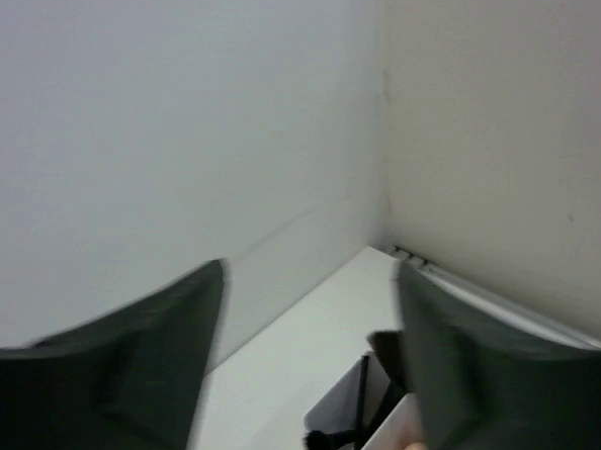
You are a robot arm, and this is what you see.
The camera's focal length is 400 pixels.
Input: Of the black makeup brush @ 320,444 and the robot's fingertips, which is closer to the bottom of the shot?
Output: The black makeup brush @ 320,444.
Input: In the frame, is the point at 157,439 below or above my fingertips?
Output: Below.
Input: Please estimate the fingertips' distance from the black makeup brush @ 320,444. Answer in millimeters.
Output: 220 mm.
